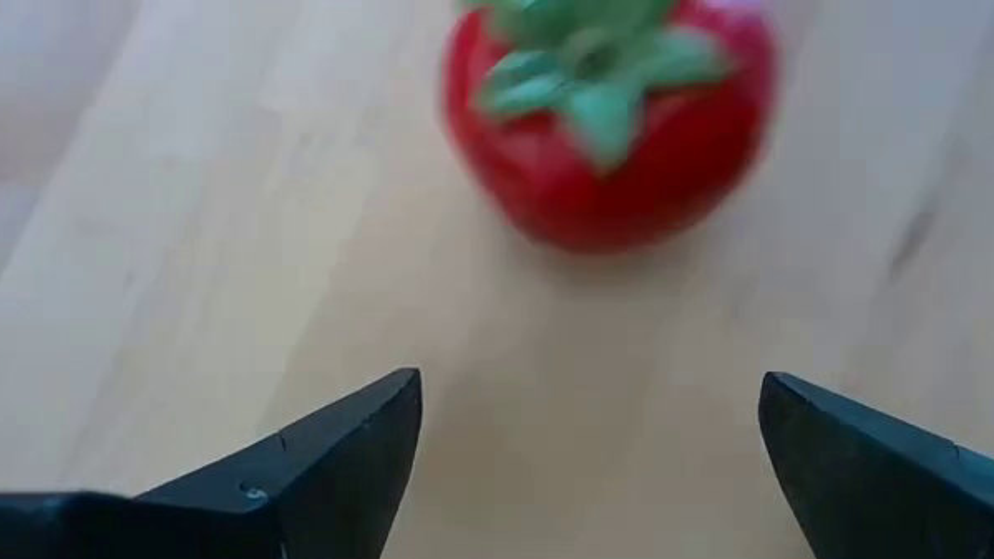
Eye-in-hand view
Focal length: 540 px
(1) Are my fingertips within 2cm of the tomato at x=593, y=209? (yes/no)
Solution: No.
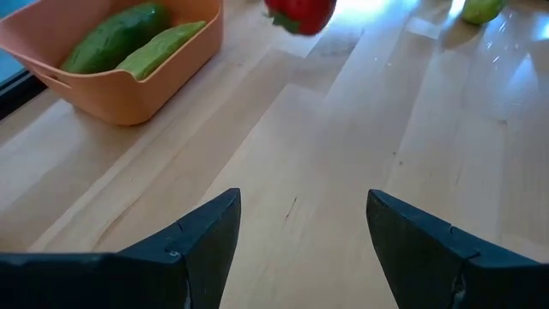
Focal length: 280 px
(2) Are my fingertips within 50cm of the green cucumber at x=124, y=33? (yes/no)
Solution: Yes.
